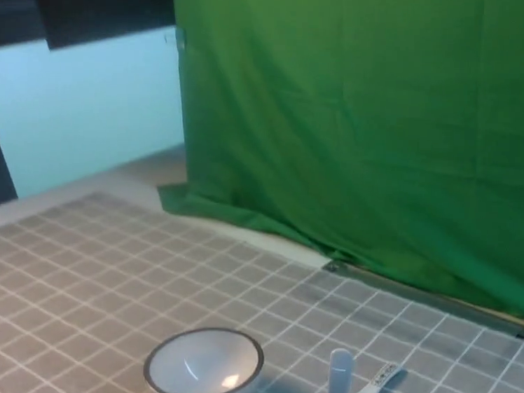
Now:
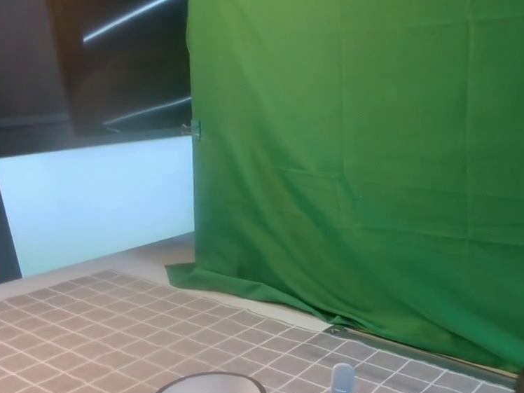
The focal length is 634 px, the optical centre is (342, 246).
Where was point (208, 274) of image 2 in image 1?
[202, 202]
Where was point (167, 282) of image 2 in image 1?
[159, 207]
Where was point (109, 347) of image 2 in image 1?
[102, 286]
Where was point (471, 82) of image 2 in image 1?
[487, 6]
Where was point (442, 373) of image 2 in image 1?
[443, 318]
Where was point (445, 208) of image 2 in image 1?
[453, 145]
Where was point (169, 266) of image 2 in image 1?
[161, 187]
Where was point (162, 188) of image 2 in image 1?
[152, 82]
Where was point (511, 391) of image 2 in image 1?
[512, 339]
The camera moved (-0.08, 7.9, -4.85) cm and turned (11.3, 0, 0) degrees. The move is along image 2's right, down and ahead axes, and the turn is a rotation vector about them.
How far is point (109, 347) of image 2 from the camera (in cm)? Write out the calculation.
Match in image 1: (102, 286)
Lens distortion: small
Corrected for the turn = (102, 286) rotated by (-11.3, 0, 0) degrees = (94, 415)
Shift in y = 415 - 347 = 68 px
Pixels from centre = 415 - 246 = 169 px
Depth = (focal length * move down - pixels from centre * move ahead) / shift = (634 * 7.9 - 169 * (-4.85)) / 68 = (5008.6 - (-819.65)) / 68 = 5828.25 / 68 = 85.7 cm
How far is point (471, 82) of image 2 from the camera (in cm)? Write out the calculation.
Match in image 1: (487, 6)
Lens distortion: small
Corrected for the turn = (487, 6) rotated by (-11.3, 0, 0) degrees = (479, 141)
Shift in y = 141 - 82 = 59 px
Pixels from centre = 141 - 246 = -105 px
Depth = (focal length * move down - pixels from centre * move ahead) / shift = (634 * 7.9 - (-105) * (-4.85)) / 59 = (5008.6 - 509.25) / 59 = 4499.35 / 59 = 76.3 cm
